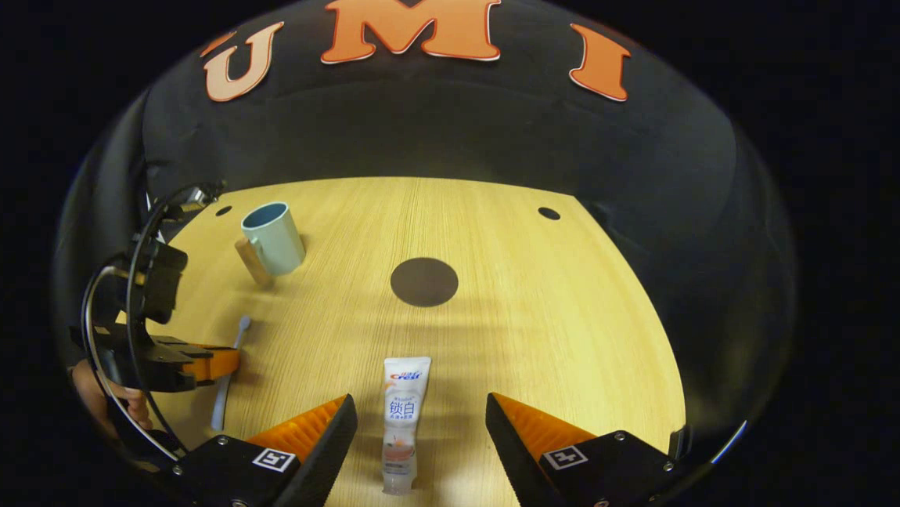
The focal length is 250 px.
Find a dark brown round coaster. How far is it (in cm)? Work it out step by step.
Location: (425, 279)
Opposite edges: (390, 282), (458, 282)
Apparent size = 458 − 390 = 68 px
Physical size ≈ 8.6 cm
Distance = focal length × physical size / apparent size = 250 × 8.6 / 68 = 31.6 cm
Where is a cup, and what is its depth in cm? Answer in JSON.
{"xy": [268, 228], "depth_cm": 27.4}
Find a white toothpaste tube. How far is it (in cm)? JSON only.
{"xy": [407, 371], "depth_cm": 21.9}
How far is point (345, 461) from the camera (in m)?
0.170
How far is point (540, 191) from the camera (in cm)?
51.6
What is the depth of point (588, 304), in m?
0.288
